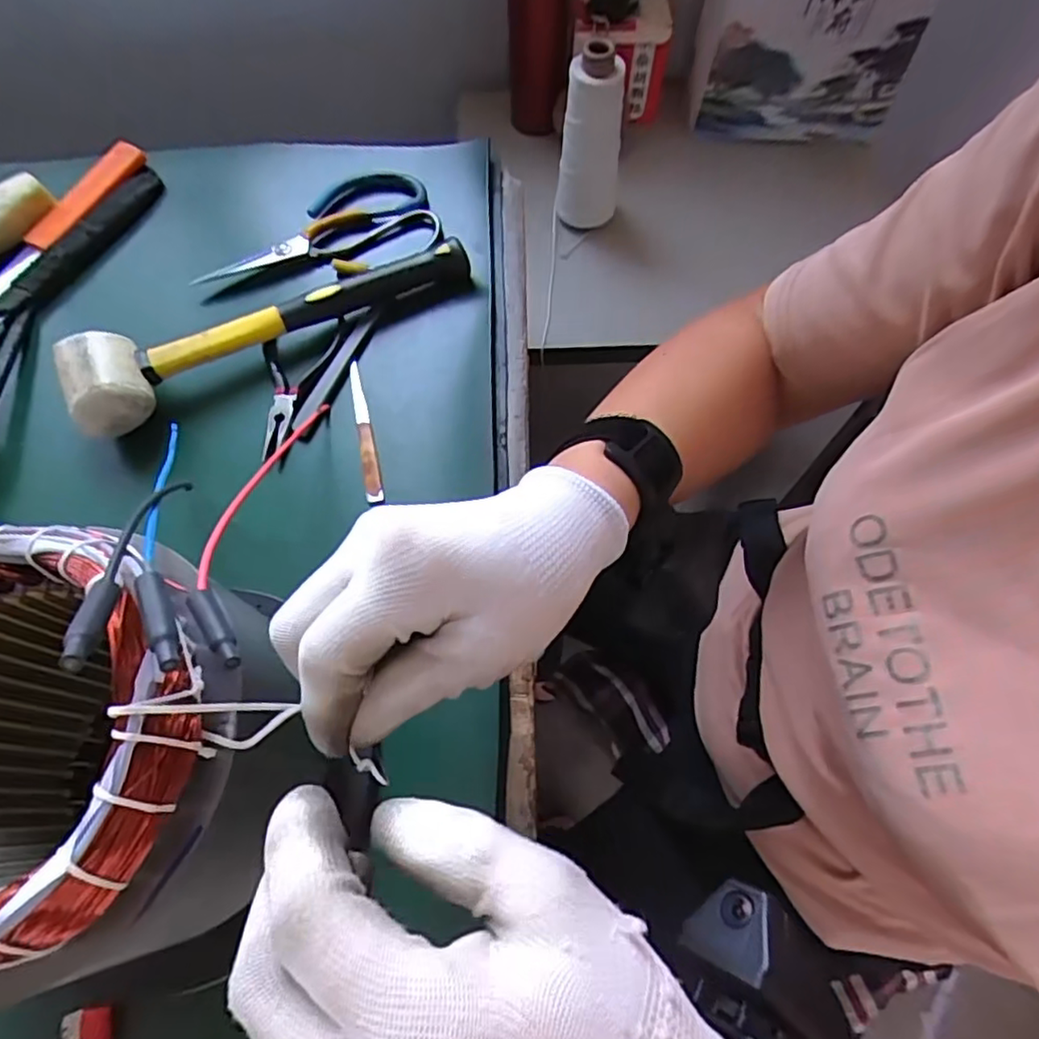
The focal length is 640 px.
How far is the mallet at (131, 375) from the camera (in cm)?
44.6
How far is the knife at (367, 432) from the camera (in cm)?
43.1
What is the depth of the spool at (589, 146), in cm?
64.9
